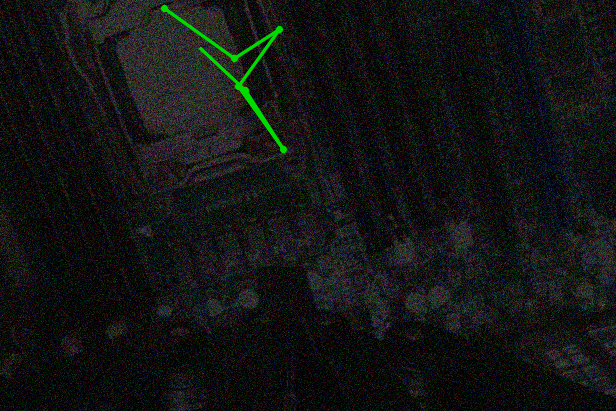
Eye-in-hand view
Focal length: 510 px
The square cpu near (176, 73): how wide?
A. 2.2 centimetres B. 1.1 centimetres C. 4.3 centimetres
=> C. 4.3 centimetres
